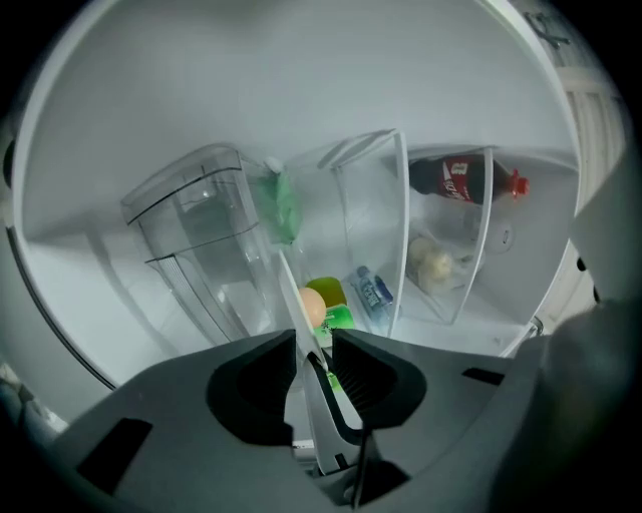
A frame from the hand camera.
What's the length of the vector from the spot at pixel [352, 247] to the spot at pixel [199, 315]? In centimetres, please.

approx. 44.0 cm

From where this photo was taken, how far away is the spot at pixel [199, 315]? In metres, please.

approx. 0.145 m

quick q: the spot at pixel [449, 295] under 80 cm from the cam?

yes

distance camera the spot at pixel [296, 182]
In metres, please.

approx. 0.386 m

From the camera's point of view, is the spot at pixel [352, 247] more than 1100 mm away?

no

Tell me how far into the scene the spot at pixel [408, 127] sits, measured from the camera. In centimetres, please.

approx. 12.0 cm

